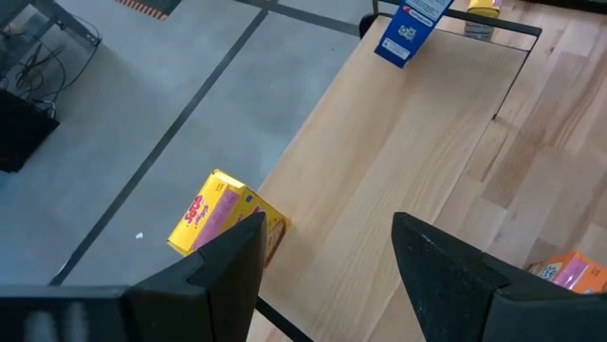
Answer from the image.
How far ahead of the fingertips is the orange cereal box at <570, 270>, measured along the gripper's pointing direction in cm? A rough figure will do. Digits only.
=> 14
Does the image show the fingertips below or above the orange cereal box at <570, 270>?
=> above
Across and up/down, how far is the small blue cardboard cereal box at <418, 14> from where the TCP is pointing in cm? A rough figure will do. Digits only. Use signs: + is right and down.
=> (11, -10)
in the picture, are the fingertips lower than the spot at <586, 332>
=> no
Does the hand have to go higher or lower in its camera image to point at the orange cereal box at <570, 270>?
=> down
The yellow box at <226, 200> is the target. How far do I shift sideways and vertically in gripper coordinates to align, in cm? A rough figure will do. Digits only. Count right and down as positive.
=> (-7, 5)
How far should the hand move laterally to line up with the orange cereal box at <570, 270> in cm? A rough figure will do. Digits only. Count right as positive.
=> 24
